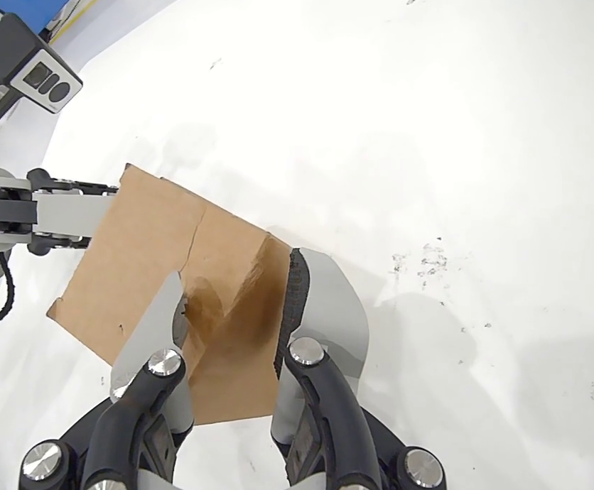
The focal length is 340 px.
### Find the depth of the spot at pixel column 353, row 172. Measure in millimetres. Return JSON.
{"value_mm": 199}

### how far away is the spot at pixel column 411, row 40 from the camera in this shot
Measure in millimetres. Return JSON.
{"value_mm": 208}

### What's the distance to the spot at pixel column 516, row 122 from the camera position, in millimetres? Return JSON.
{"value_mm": 163}

### What is the depth value of the spot at pixel column 555, row 88, in millimetres? Return JSON.
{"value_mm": 159}

### From where this photo was taken, how far away is the spot at pixel column 114, row 178, in millimetres? Return JSON.
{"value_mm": 353}

